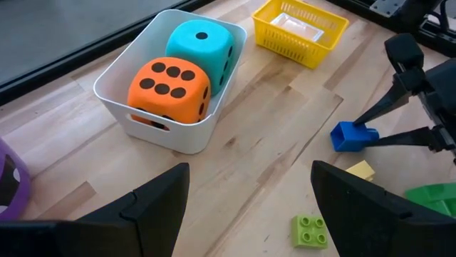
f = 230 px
If I want to set a napkin beside the teal die at (201, 40) on the side facing the small blue block at (350, 136), which side of the teal die at (201, 40) is that in the image, right or left?
=> Right
To avoid crossing, the arm entering from the image's right edge should take which object, the teal die at (201, 40) or the small blue block at (350, 136)?
=> The small blue block
